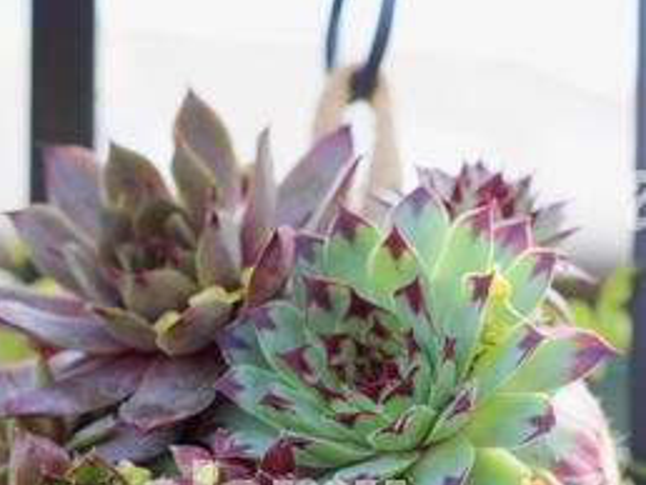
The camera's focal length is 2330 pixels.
Seen from the camera, the sempervivum rosette at pixel column 146, row 278 lies at a depth of 24.6 inches.
The depth at the spot at column 399, row 341 is 23.3 inches.
Straight-line distance, the pointed succulent leaf at pixel column 259, row 203 to the sempervivum rosette at pixel column 146, row 278: 1.5 inches.
The vector from the spot at column 151, row 356 to the cluster of succulents at pixel column 264, row 406 has a length of 2.1 inches.
